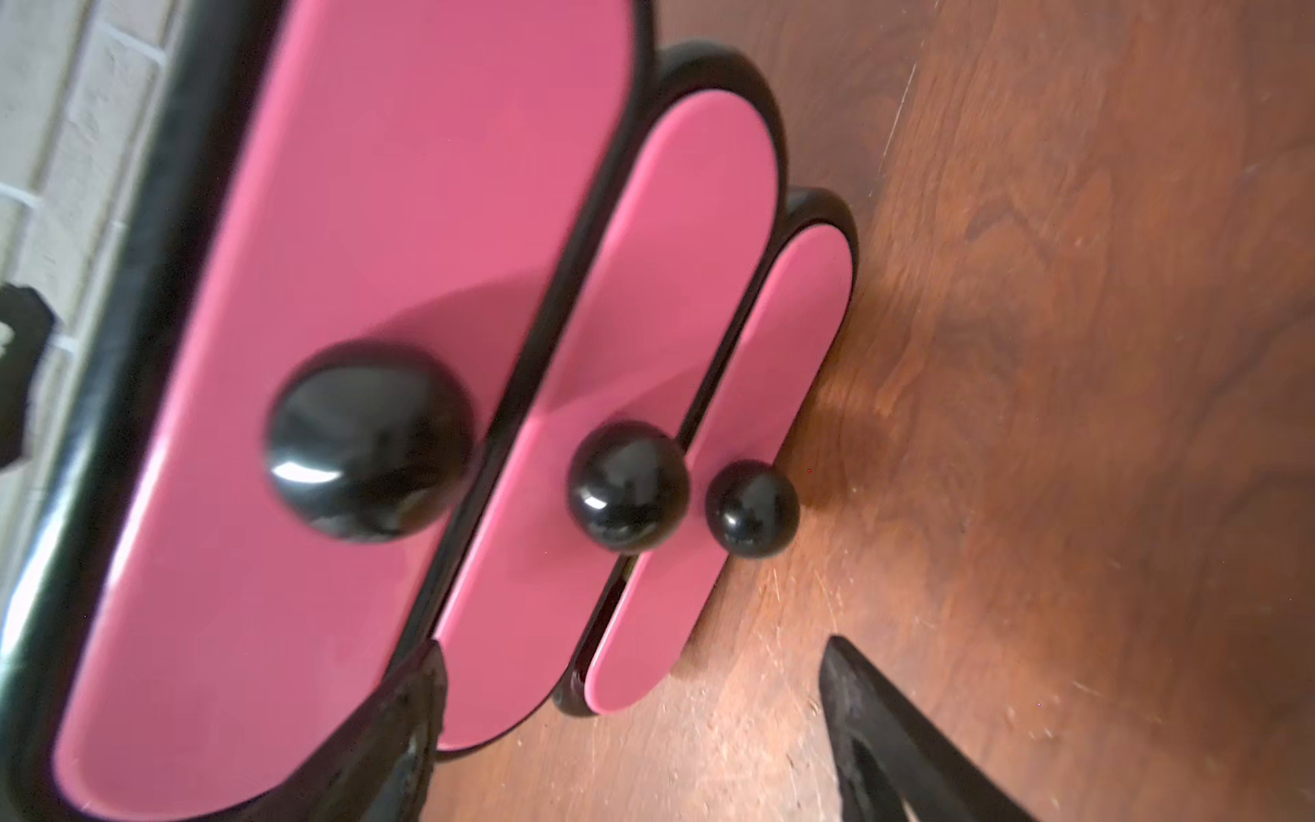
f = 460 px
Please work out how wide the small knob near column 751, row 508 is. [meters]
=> 0.029 meters
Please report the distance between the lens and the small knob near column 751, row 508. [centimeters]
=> 14.4 centimeters
